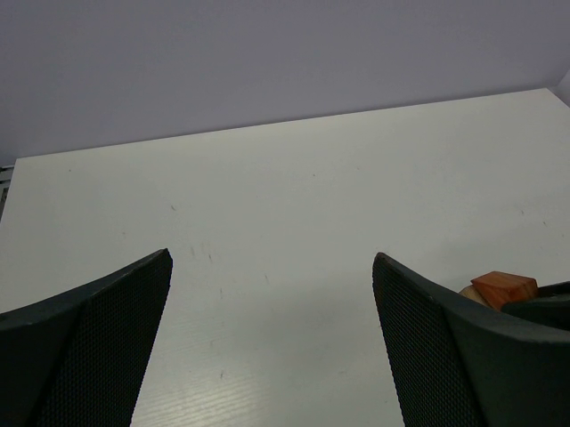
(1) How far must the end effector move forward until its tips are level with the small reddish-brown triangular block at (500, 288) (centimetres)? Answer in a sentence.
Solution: Along the gripper's pointing direction, the small reddish-brown triangular block at (500, 288) lies ahead of the fingertips by 5.9 centimetres.
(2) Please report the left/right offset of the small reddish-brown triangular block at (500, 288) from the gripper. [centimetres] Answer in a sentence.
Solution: The left/right displacement of the small reddish-brown triangular block at (500, 288) relative to the tool tip is 18.8 centimetres right.
